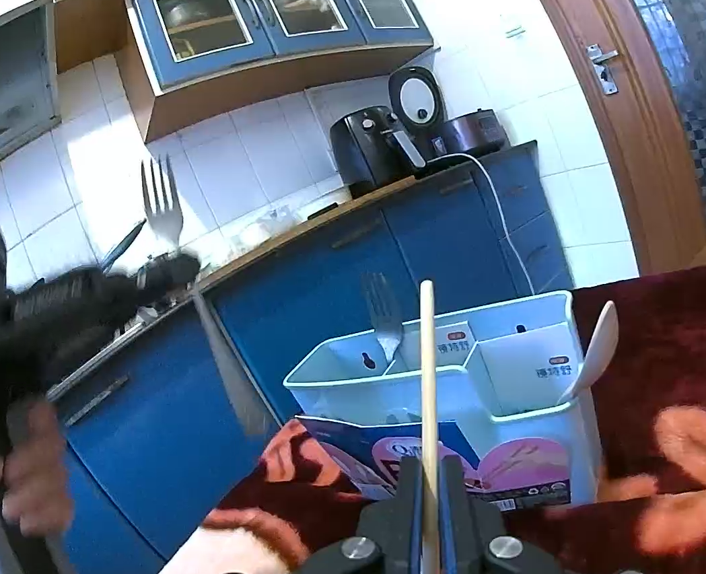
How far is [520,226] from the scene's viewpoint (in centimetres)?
130.8

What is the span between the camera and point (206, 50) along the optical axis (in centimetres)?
98.5

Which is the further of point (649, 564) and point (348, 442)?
point (348, 442)

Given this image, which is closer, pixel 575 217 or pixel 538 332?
pixel 538 332

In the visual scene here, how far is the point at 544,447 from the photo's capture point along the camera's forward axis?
18.0cm

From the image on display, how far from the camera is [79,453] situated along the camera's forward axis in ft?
1.93

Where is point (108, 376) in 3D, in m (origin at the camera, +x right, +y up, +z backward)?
(-0.450, -0.136, -0.643)

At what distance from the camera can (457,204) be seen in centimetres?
114.7

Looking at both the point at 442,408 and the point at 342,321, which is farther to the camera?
the point at 342,321

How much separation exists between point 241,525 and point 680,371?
40.3cm

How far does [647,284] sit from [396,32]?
1388 millimetres

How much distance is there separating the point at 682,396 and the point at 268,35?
132.1cm

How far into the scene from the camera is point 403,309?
101.1 cm

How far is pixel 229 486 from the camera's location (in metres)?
0.74

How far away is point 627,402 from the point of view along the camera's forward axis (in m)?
0.24

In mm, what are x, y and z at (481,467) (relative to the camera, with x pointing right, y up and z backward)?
(67, -94, -195)

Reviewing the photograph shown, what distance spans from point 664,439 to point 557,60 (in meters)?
1.41

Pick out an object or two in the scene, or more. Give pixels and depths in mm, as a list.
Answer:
- fork [383,317]: 272 mm
- chopstick [427,354]: 129 mm
- utensil caddy [560,313]: 212 mm
